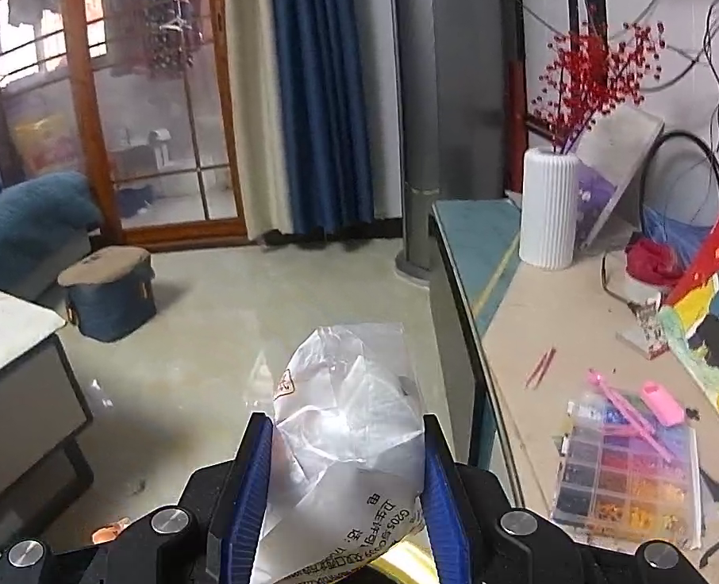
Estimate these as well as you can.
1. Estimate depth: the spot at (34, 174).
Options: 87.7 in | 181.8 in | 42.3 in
87.7 in
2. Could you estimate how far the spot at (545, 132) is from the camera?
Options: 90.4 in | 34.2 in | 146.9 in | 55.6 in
55.6 in
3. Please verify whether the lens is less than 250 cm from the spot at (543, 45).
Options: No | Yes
Yes
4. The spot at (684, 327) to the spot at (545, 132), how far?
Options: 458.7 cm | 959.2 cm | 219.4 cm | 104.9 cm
104.9 cm
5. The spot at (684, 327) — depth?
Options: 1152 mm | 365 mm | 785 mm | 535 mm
535 mm
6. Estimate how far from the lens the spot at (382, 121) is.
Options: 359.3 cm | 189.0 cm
189.0 cm
